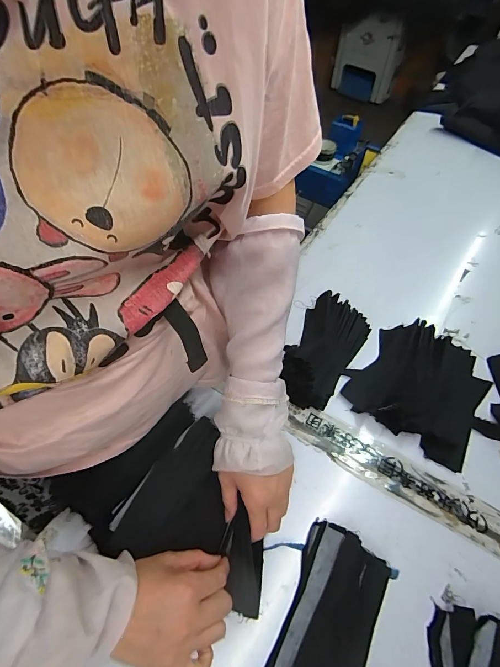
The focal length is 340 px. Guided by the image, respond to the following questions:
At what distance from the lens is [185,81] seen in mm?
200

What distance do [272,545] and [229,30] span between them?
0.52 metres

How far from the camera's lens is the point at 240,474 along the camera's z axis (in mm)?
394

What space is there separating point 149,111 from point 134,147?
22 millimetres

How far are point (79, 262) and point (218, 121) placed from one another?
12.4cm

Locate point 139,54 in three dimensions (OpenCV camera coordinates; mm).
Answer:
(-60, -151, 188)

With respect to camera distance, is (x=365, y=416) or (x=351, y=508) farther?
(x=365, y=416)

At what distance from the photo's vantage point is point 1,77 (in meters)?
0.17

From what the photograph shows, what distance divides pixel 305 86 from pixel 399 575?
1.850ft

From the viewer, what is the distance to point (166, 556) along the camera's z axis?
1.183 ft

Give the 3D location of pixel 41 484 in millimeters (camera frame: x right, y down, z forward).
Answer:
(-242, 176, 392)

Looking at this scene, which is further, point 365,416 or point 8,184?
point 365,416

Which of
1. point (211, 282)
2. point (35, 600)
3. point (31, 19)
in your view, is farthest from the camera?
point (211, 282)

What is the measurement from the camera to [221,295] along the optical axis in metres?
0.42

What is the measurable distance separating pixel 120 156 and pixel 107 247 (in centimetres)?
5.4

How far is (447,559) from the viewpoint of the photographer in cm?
43.2

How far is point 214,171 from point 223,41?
68mm

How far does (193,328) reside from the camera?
13.43 inches

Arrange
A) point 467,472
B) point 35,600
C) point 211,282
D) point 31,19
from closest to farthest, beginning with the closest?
point 31,19 → point 35,600 → point 211,282 → point 467,472

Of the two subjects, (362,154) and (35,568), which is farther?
(362,154)

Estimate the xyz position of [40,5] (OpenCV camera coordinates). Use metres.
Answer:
(-0.098, -0.152, 0.163)

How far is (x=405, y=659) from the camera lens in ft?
1.24

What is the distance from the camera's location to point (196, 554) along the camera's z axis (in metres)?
0.38
